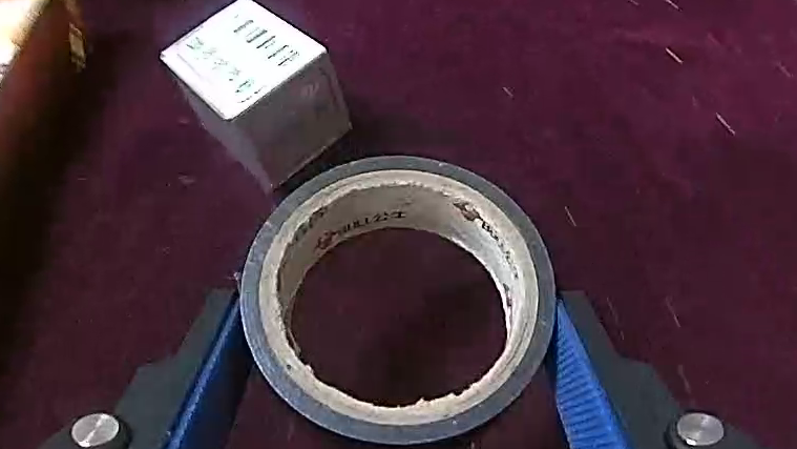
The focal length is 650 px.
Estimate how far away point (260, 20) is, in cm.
19.6
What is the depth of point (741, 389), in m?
0.131
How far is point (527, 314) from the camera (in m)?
0.112
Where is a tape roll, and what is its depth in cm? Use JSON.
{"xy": [379, 194], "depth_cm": 13.0}
